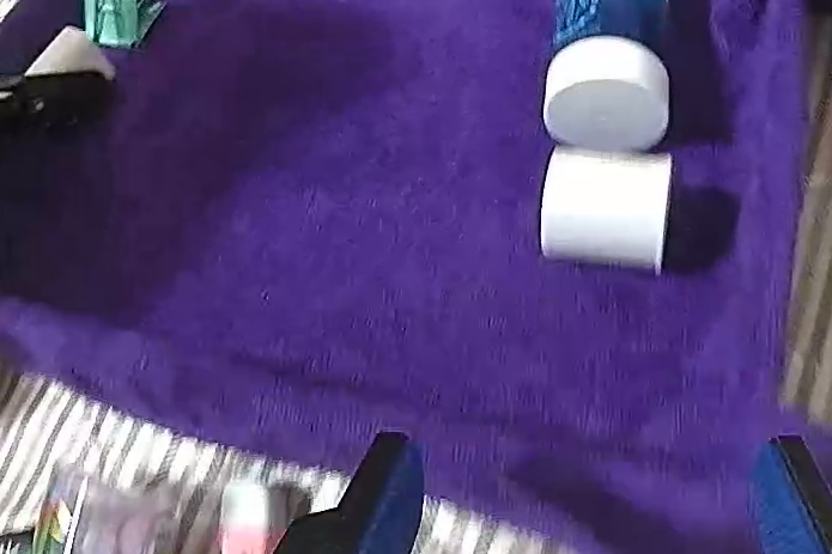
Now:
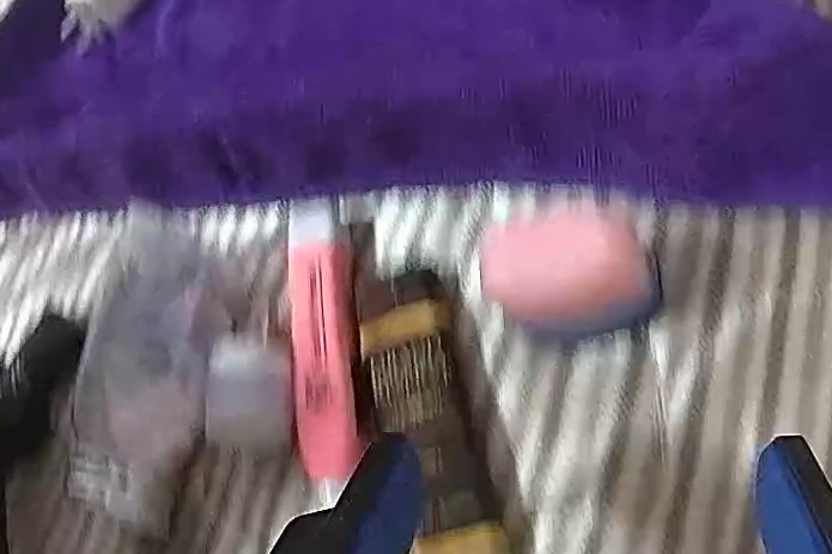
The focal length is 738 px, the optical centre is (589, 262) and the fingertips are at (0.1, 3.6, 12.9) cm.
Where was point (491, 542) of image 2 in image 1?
out of view
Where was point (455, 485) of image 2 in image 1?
out of view
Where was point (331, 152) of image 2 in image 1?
[274, 415]
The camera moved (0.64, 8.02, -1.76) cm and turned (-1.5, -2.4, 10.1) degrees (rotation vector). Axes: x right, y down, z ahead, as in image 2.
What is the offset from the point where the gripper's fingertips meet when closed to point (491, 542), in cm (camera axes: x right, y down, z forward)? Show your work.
In image 1: out of view, so can't triangulate
Depth by eye: about 14.4 cm
Right of the camera: about -2.0 cm
Down from the camera: about 5.8 cm
From the fingertips = (right, down, depth) - fingertips = (-2.0, 5.8, 14.4) - (0.1, 3.6, 12.9) = (-2.1, 2.2, 1.5) cm
Would the fingertips close on that exact spot? no
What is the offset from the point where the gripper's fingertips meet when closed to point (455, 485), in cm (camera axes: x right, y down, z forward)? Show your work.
In image 1: out of view, so can't triangulate
Depth by eye: about 15.1 cm
Right of the camera: about -2.9 cm
Down from the camera: about 4.8 cm
From the fingertips = (right, down, depth) - fingertips = (-2.9, 4.8, 15.1) - (0.1, 3.6, 12.9) = (-3.0, 1.2, 2.2) cm
Would the fingertips close on that exact spot? no
